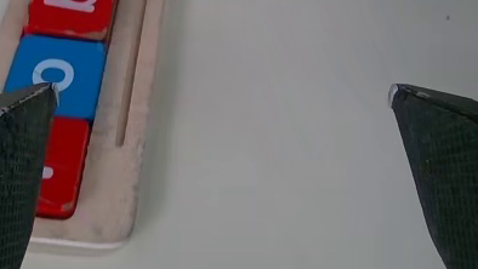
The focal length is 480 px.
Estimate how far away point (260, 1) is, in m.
0.205
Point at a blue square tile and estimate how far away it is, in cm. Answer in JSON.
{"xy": [70, 63], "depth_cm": 16.9}
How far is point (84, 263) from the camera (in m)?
0.142
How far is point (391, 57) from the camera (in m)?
0.197
